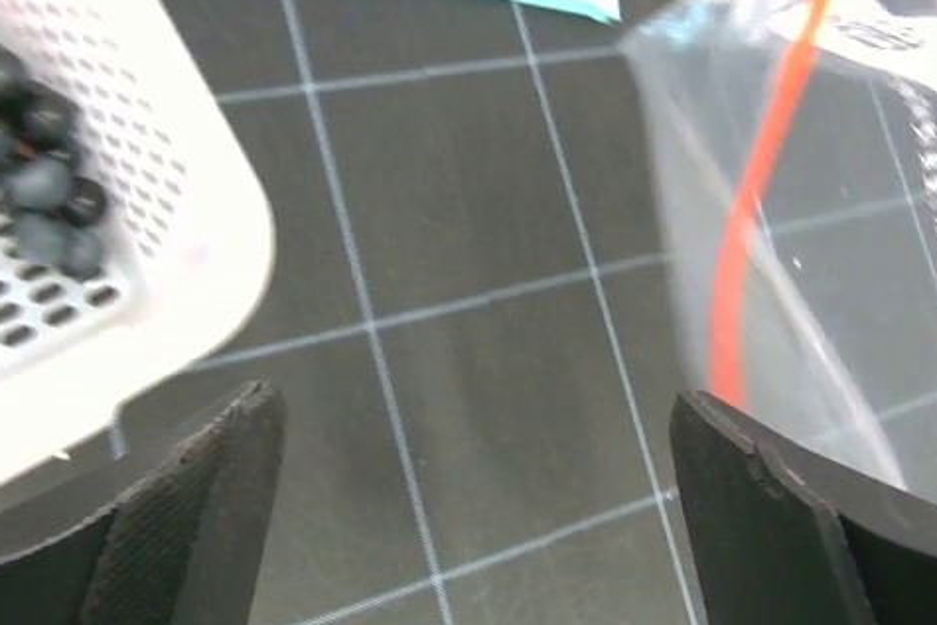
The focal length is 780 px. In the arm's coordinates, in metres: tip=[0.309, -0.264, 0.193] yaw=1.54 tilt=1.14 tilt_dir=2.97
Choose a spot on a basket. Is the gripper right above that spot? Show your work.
Basket: pixel (0, 361)
Spot straight below the gripper: (345, 461)
Offset right in the picture: about -0.125 m
Offset up in the picture: about 0.032 m
Picture right, in the arm's axes = (cos(yaw), sin(yaw)) = (cos(1.54), sin(1.54)) = (0.031, 1.000)
Picture up, in the arm's axes = (-sin(yaw), cos(yaw)) = (-1.000, 0.031)
Move = offset right * picture right + offset up * picture up = -0.125 * (0.031, 1.000) + 0.032 * (-1.000, 0.031) = (-0.036, -0.124) m
Goal = tip + move = (0.309, -0.264) + (-0.036, -0.124) = (0.273, -0.388) m
Distance to move = sqrt((-0.036)^2 + (-0.124)^2) = 0.129 m
Lined up (within 0.02 m)? 0.129 >= 0.02, so no
